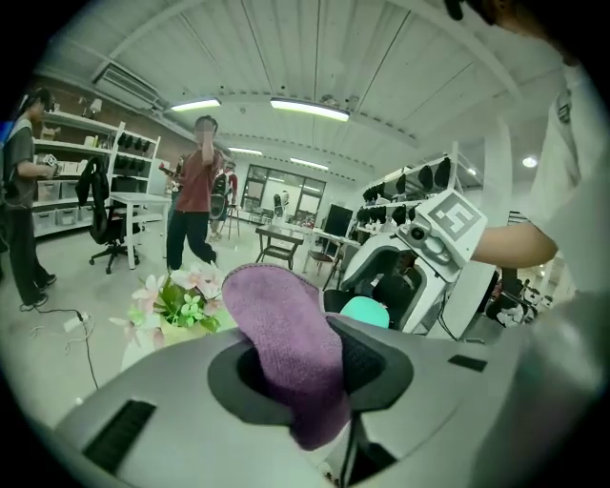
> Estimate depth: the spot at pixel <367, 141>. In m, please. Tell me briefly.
Around 2.61 m.
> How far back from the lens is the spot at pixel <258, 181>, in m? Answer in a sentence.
It's roughly 4.93 m from the lens.
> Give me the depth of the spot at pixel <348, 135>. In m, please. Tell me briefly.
Depth: 2.65 m.
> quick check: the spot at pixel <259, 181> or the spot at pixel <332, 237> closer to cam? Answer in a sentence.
The nearer one is the spot at pixel <332, 237>.
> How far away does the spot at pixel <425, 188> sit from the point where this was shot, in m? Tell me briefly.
Somewhere near 1.15 m.
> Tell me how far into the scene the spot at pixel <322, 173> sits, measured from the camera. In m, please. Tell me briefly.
About 4.85 m.
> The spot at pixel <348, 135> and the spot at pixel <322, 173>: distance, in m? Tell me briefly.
Roughly 2.23 m.
